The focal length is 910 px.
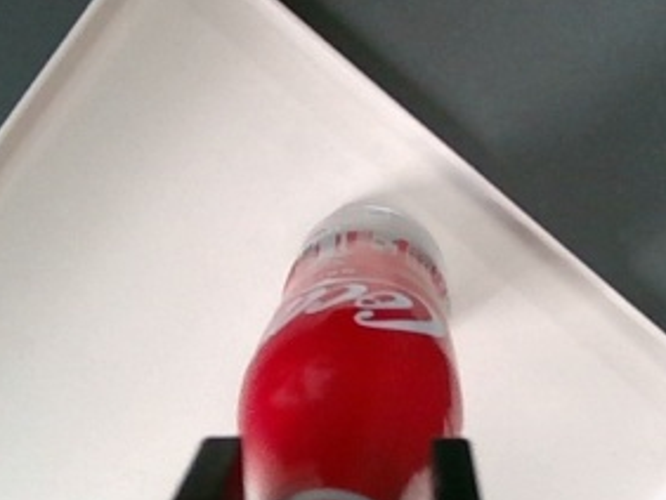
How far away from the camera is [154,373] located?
336mm

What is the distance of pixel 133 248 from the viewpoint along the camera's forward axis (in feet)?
1.073

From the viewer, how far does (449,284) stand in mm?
308

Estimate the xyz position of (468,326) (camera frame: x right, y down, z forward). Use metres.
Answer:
(0.046, 0.026, 0.310)

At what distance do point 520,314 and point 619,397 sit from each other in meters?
0.043

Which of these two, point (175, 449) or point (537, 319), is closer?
point (537, 319)

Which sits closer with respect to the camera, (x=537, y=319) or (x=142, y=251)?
(x=537, y=319)

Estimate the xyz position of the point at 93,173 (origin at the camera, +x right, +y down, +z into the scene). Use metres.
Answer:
(-0.084, -0.027, 0.324)

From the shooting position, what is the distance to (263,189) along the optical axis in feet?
1.029

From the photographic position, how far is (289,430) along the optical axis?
6.45 inches

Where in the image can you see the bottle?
[353, 373]

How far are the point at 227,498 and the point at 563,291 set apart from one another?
7.25 inches

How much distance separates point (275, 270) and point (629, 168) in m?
0.124

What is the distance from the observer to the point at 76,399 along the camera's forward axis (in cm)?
34.4

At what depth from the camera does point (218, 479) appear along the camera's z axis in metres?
0.142

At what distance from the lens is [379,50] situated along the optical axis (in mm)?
297

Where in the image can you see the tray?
[90, 319]

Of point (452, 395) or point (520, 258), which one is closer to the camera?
point (452, 395)

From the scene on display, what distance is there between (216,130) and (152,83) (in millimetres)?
28
